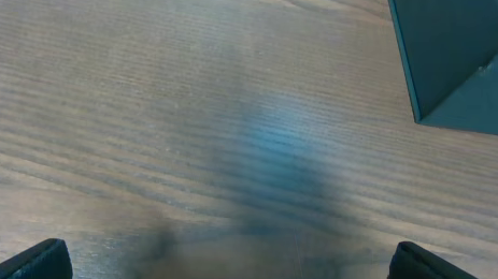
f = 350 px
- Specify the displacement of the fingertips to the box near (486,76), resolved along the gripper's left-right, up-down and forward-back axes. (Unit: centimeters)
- 14.7cm to the right, 1.7cm up, 12.1cm forward
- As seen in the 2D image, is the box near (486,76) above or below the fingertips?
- above
